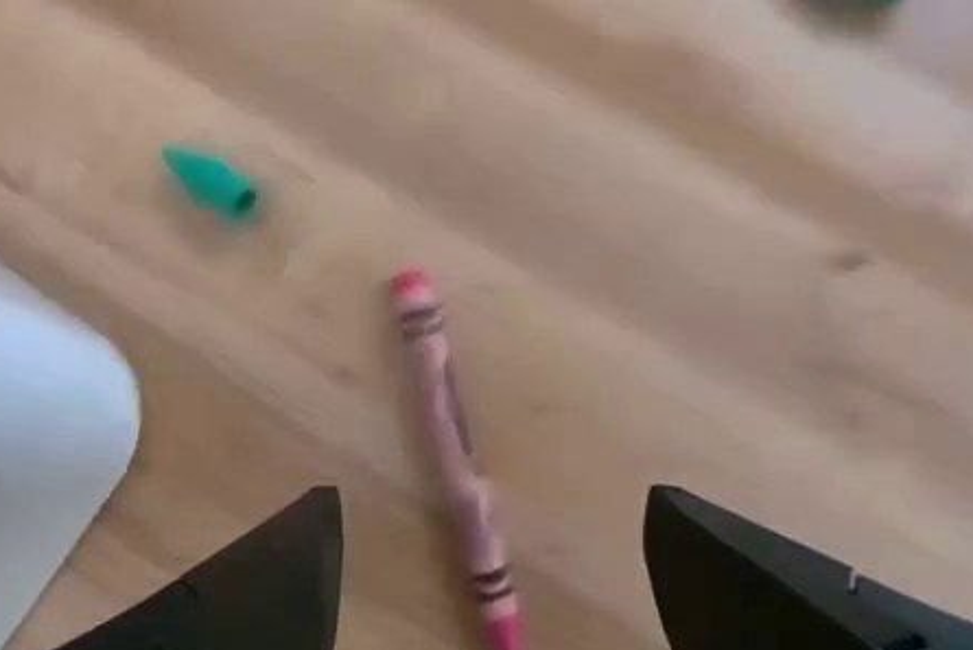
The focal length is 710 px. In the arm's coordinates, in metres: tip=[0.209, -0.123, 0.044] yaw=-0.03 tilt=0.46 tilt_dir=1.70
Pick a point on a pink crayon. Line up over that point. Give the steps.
Pink crayon: pixel (412, 285)
Spot straight below the gripper: (503, 495)
Error right in the image ≈ -0.021 m
Error up in the image ≈ 0.048 m
Image right, in the arm's axes = (cos(yaw), sin(yaw)) = (cos(-0.03), sin(-0.03)) = (1.000, -0.030)
Image up, in the arm's axes = (-sin(yaw), cos(yaw)) = (0.030, 1.000)
Move = error right × image right + error up × image up = -0.021 × (1.000, -0.030) + 0.048 × (0.030, 1.000) = (-0.020, 0.049) m
Target = tip + move = (0.209, -0.123) + (-0.020, 0.049) = (0.189, -0.074) m
Distance to move = √((-0.020)² + 0.049²) = 0.053 m
Lined up to begin with (within 0.02 m)? 0.053 ≥ 0.02, so no
